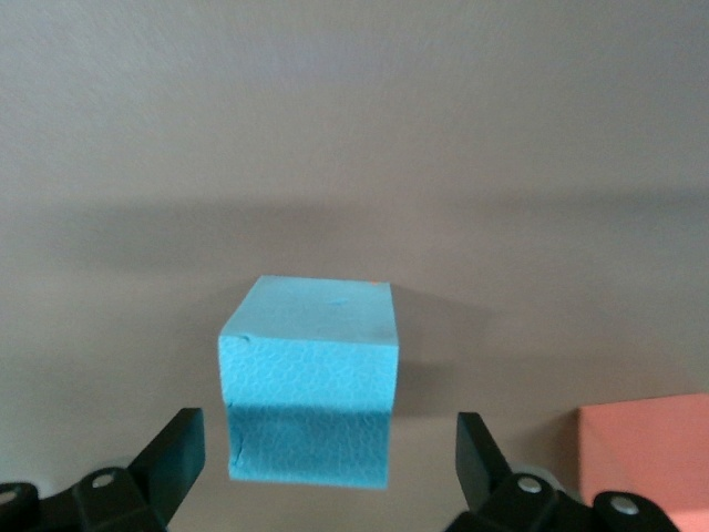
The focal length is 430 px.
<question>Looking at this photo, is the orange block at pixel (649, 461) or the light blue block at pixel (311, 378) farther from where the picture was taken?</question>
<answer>The orange block</answer>
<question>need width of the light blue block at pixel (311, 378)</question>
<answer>~5.8 centimetres</answer>
